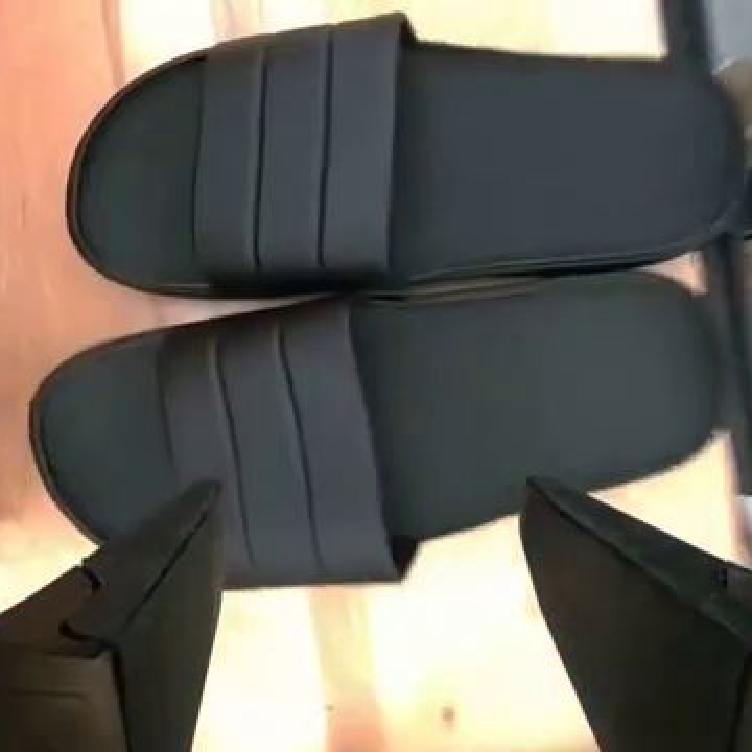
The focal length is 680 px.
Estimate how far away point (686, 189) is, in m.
0.263
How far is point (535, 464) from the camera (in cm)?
26.9
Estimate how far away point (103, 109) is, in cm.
28.0
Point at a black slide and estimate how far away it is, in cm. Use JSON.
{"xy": [339, 157], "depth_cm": 25.2}
